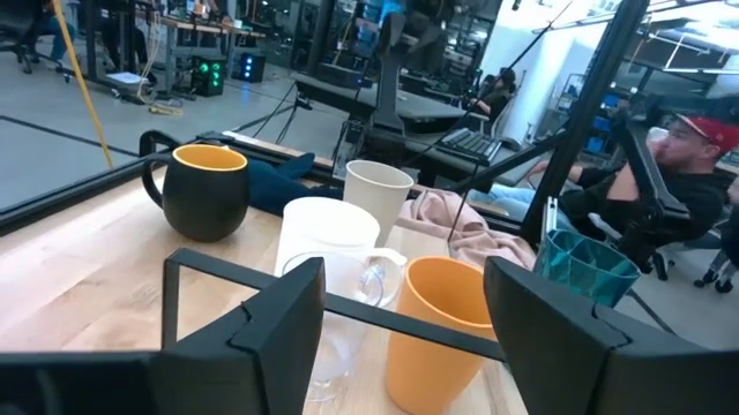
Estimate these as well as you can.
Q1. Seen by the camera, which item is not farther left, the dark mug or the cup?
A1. the cup

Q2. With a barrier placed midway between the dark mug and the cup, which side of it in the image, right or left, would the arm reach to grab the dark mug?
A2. left

